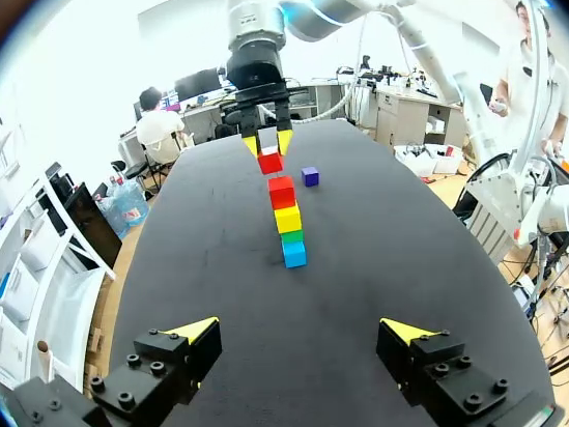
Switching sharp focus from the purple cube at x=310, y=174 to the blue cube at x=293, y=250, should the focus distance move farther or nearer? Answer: Nearer
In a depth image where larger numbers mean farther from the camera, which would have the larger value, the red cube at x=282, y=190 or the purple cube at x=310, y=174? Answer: The purple cube
